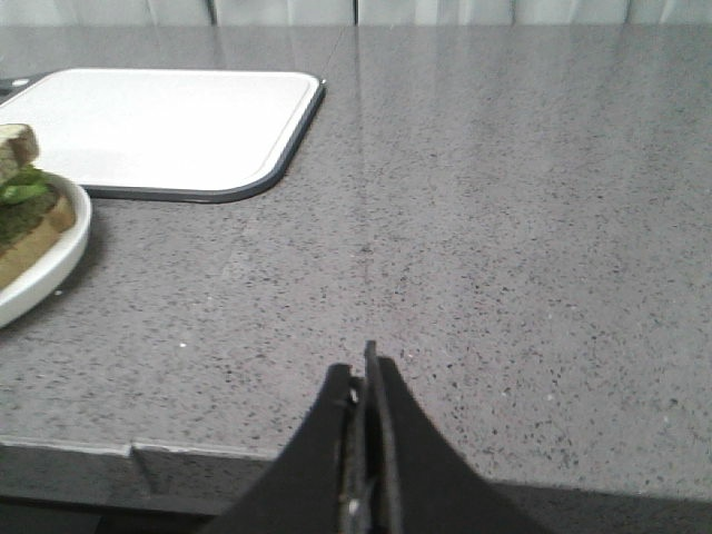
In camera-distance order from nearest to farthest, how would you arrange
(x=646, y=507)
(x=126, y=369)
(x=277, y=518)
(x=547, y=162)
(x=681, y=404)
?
(x=277, y=518) < (x=646, y=507) < (x=681, y=404) < (x=126, y=369) < (x=547, y=162)

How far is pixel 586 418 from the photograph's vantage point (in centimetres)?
23.7

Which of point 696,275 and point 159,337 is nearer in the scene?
point 159,337

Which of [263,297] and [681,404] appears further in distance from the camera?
[263,297]

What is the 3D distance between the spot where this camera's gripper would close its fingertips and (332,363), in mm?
153

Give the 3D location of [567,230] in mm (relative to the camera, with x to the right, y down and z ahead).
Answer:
(136, -15, 347)

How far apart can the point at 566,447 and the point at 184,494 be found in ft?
0.551

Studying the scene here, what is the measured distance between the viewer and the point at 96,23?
2.553 ft

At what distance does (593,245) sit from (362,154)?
0.191 meters

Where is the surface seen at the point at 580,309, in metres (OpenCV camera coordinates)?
(0.120, 0.029, 0.290)

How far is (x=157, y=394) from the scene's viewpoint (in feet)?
0.844

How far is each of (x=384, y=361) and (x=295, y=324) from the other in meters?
0.182

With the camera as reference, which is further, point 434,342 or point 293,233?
point 293,233

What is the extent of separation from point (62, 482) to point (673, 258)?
0.340 meters

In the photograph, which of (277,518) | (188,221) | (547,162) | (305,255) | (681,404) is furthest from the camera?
(547,162)

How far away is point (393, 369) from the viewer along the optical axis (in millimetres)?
106

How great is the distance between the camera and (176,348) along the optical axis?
279 mm

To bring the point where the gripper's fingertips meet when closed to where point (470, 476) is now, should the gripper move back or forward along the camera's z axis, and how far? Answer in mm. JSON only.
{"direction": "back", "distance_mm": 44}

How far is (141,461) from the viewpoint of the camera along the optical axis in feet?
0.788

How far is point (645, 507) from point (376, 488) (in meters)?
0.175

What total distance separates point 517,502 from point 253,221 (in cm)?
23.3

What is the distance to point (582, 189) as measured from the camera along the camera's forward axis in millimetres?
385

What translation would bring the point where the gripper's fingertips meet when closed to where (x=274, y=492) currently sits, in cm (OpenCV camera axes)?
(-1.3, -0.2, -4.7)

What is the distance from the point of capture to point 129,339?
0.937 feet

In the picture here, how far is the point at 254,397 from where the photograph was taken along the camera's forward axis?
0.831 feet

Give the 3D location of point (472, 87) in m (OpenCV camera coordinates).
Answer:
(0.118, -0.165, 0.544)

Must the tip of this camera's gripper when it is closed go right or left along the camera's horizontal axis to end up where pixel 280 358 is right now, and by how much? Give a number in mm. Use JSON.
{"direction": "left", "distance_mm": 38}
